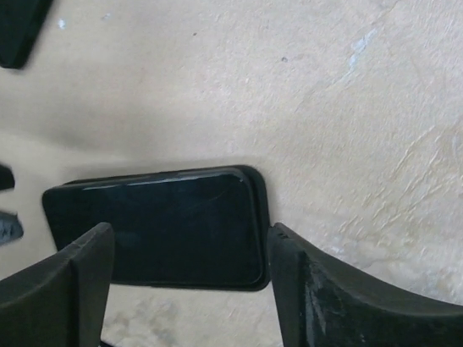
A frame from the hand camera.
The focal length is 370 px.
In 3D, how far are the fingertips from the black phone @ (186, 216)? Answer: About 2.8 inches from the black phone @ (186, 216).
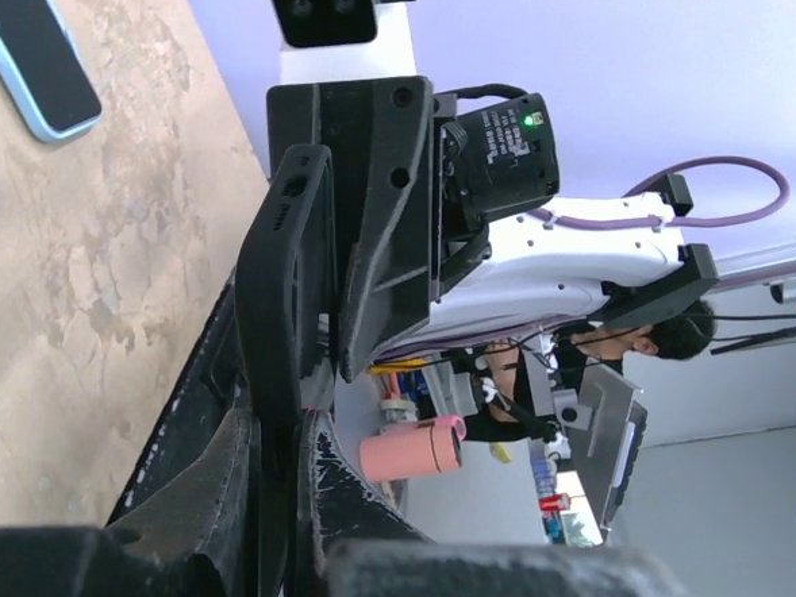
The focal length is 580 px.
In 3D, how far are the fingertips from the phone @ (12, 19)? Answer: About 13.5 inches from the phone @ (12, 19).
